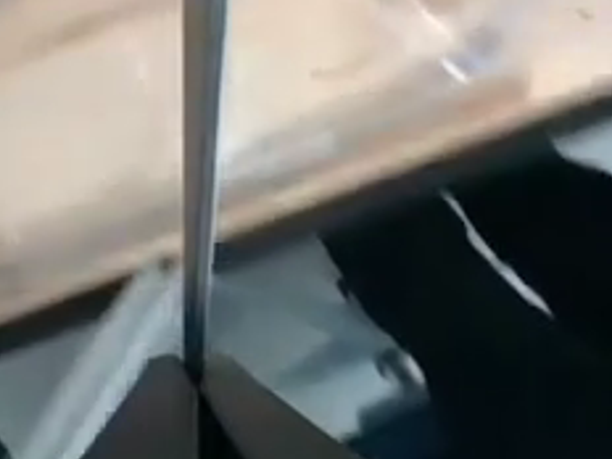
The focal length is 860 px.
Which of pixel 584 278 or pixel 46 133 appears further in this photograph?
pixel 584 278

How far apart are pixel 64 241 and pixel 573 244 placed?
0.756 metres

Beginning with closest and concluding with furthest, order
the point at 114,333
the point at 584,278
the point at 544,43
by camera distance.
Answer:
the point at 114,333 < the point at 544,43 < the point at 584,278

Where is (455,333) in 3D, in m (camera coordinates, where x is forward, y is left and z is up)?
(0.919, -0.144, -0.106)

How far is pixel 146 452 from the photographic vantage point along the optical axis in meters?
0.076

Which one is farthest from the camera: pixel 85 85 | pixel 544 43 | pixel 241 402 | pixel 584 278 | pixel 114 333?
pixel 584 278

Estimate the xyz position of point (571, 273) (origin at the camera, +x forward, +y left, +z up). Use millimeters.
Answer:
(948, -260, -45)

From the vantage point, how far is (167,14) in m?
0.255

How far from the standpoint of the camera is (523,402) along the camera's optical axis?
0.825 metres

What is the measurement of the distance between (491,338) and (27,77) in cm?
70.6

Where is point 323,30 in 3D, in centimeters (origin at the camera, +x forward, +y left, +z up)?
(28.2, -0.4, 6.4)

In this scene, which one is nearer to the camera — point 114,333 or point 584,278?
point 114,333

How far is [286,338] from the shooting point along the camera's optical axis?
1.386 m

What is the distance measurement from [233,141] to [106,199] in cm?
4.8

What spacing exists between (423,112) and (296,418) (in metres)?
0.245

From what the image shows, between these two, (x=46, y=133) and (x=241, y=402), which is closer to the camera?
(x=241, y=402)

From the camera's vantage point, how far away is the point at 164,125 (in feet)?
0.919

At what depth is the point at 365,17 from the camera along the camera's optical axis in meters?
0.285

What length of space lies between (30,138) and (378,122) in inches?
4.90

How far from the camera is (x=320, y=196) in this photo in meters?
0.330

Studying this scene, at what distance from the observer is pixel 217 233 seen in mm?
321

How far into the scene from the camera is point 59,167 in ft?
0.899

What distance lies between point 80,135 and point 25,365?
9.3 centimetres
